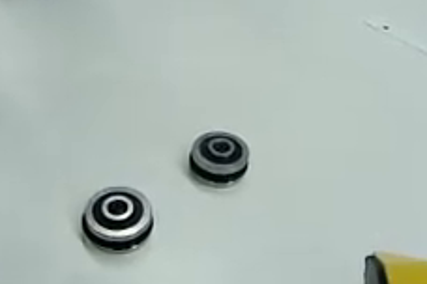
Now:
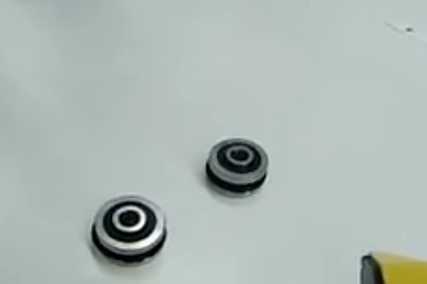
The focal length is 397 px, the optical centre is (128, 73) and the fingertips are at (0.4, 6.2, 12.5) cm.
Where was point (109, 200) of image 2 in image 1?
[98, 191]
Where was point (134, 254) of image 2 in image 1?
[123, 241]
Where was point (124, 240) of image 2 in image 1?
[112, 228]
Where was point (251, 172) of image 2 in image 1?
[233, 163]
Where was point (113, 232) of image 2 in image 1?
[102, 221]
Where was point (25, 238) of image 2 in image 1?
[17, 231]
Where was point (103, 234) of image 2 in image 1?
[93, 223]
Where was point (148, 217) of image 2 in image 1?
[135, 206]
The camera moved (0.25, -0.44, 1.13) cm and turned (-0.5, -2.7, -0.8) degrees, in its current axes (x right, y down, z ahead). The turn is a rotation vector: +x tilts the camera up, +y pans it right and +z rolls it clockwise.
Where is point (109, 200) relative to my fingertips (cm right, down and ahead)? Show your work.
In image 1: (98, 191)
Lens distortion: small
Corrected for the turn = (98, 191) rotated by (0.5, 2.7, 0.8) degrees = (115, 187)
Parallax in y = 187 - 200 = -13 px
Pixels from centre = 187 - 73 = 114 px
Depth = (focal length * move down - pixels from centre * move ahead) / parallax = (397 * (-0.44) - 114 * 1.13) / (-13) = (-174.68 - 128.82) / (-13) = -303.5 / (-13) = 23.3 cm
Right of the camera: about -1.2 cm
Down from the camera: about 7.8 cm
Offset = (right, down, depth) - fingertips = (-1.2, 7.8, 23.3) - (0.4, 6.2, 12.5) = (-1.6, 1.6, 10.8) cm
Between the fingers? no
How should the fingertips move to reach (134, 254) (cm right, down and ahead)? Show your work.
In image 1: (123, 241)
Lens distortion: too large to triangulate
Depth: about 20.4 cm
Right of the camera: about 0.3 cm
Down from the camera: about 10.0 cm
Offset = (right, down, depth) - fingertips = (0.3, 10.0, 20.4) - (0.4, 6.2, 12.5) = (-0.1, 3.8, 7.9) cm
Between the fingers? no
